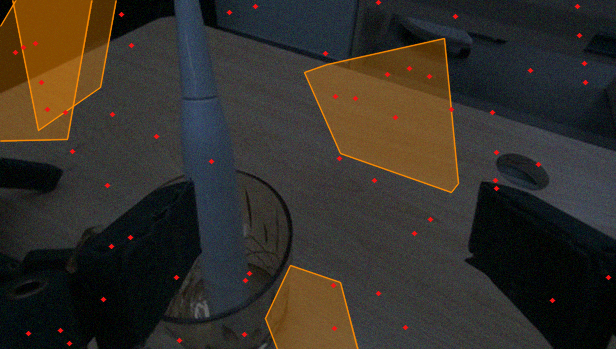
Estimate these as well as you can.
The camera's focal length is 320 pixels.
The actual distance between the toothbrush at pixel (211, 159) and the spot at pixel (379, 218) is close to seventeen centimetres.
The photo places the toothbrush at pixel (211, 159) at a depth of fourteen centimetres.
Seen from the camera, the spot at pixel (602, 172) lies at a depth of thirty-two centimetres.
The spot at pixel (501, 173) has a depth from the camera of thirty-two centimetres.
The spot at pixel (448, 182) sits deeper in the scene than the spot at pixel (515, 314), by eight centimetres.
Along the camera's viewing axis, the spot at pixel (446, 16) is one hundred seventeen centimetres out.
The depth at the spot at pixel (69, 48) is one hundred thirty centimetres.
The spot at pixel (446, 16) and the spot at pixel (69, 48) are one hundred fifty-one centimetres apart.
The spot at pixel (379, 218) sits twenty-seven centimetres from the camera.
